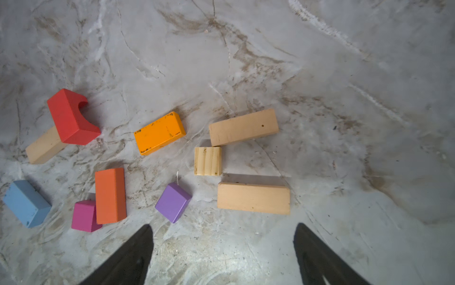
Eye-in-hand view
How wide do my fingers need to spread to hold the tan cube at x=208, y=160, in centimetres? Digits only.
3.1

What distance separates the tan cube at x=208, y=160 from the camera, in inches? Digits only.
7.0

